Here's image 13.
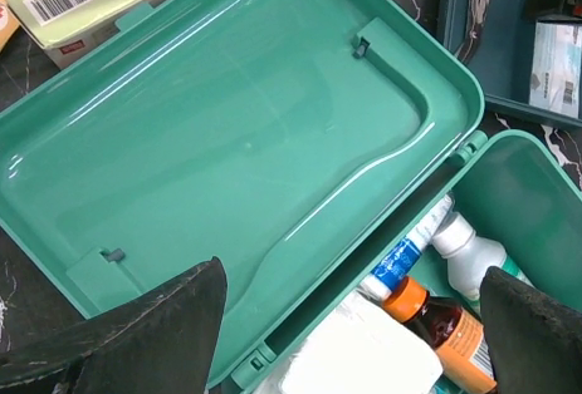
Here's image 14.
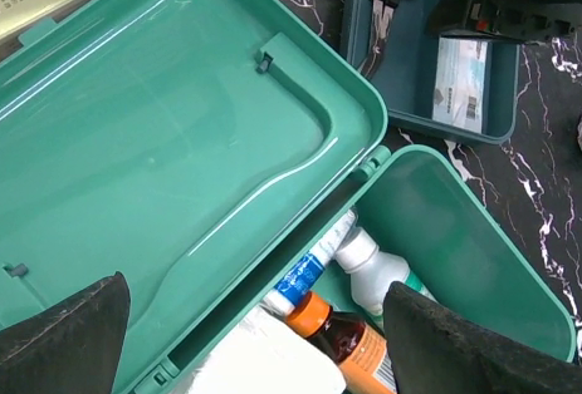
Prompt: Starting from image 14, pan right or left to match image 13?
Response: Left.

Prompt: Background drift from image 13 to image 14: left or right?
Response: Left.

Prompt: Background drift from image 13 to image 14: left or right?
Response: Left.

